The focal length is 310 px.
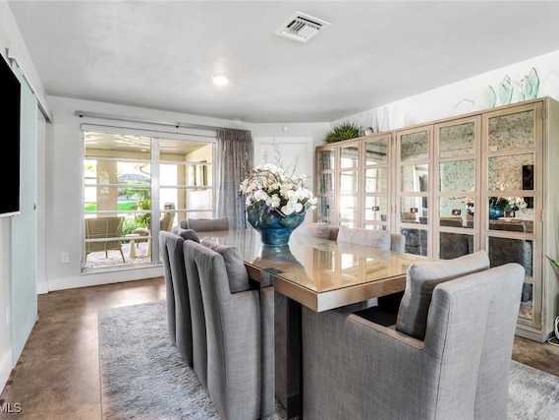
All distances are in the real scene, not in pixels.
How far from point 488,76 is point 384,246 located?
236 cm

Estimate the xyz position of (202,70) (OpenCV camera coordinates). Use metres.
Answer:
(-0.77, -1.40, 3.05)

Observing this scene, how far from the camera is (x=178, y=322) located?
82.9 inches

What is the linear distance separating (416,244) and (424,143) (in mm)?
1139

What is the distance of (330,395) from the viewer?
135cm

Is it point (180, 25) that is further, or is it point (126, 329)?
point (126, 329)

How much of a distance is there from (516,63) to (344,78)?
1.59 m

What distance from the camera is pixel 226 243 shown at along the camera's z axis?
8.16 ft

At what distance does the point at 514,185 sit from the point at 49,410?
372cm

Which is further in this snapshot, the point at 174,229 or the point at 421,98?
the point at 421,98

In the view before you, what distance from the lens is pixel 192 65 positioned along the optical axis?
2.93 meters

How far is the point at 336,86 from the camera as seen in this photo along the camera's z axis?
11.7 feet

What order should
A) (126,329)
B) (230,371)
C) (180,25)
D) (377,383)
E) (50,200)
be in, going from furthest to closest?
(50,200) → (126,329) → (180,25) → (230,371) → (377,383)

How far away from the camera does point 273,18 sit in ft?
7.25

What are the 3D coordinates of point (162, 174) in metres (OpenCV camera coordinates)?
(-1.79, -0.54, 4.63)

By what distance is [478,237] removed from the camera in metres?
2.99

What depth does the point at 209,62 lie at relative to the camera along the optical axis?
2.88 metres

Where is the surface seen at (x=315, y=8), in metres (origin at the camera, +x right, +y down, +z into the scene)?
(0.24, -1.37, 2.10)

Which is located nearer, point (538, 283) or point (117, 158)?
point (538, 283)

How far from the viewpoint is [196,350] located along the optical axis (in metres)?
1.84

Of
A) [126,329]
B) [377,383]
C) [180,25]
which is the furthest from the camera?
[126,329]

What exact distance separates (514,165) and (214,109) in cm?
356

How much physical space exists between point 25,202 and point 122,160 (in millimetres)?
2112
